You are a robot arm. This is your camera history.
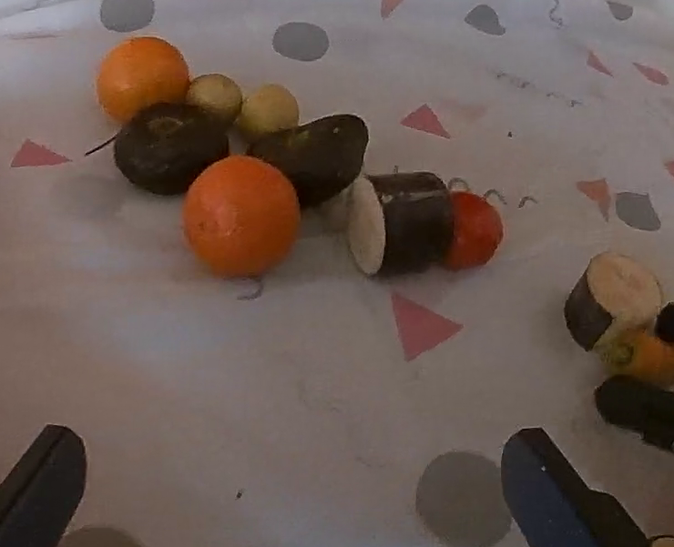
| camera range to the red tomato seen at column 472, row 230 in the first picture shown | 20cm. |
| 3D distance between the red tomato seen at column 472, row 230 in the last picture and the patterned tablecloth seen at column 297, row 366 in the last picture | 8cm. |
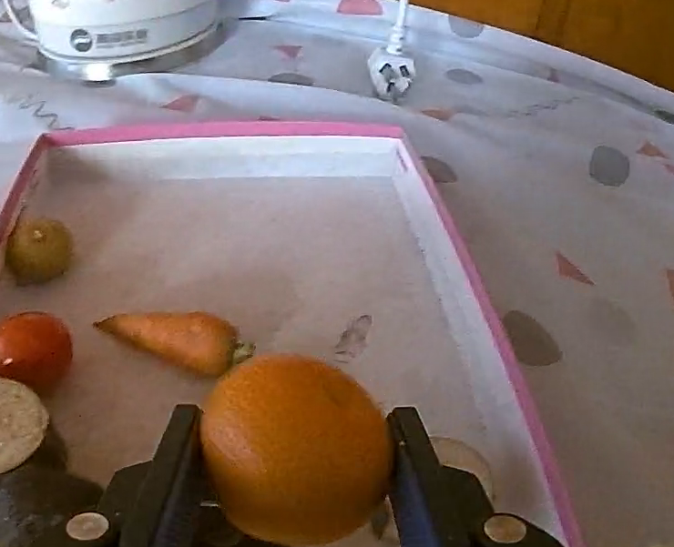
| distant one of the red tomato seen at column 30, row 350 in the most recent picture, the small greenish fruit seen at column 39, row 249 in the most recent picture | The small greenish fruit. |
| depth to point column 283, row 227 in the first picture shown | 18cm. |
